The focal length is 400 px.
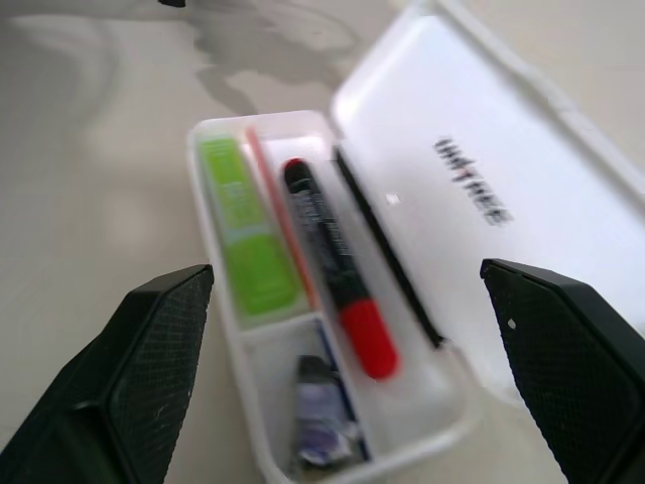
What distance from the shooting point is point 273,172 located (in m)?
0.246

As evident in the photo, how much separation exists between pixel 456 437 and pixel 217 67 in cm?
30.5

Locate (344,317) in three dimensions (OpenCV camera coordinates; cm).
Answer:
(1.3, 3.5, 18.7)

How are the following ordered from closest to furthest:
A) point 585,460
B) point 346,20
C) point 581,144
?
point 585,460 → point 581,144 → point 346,20

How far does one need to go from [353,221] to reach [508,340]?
0.152 metres

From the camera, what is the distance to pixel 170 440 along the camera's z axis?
0.073 meters

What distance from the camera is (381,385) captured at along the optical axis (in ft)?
0.577

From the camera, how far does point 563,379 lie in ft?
0.228

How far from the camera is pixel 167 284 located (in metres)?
0.079

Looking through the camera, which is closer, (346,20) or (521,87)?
(521,87)

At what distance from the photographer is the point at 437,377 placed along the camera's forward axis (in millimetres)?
179

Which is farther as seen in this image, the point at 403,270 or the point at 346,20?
the point at 346,20

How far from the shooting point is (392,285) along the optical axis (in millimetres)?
210

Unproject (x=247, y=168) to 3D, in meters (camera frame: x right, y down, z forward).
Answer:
(-0.042, -0.044, 0.238)

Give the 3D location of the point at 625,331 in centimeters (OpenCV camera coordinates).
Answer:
(5.0, 1.4, 6.3)

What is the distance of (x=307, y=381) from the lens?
0.174 metres

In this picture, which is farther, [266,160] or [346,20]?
[346,20]

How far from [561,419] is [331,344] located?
12.4 cm

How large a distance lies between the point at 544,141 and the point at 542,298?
0.465 ft

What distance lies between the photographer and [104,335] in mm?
64

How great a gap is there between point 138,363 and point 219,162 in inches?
7.35

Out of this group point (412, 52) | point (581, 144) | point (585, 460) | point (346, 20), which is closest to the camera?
point (585, 460)

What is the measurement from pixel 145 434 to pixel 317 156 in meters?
0.222
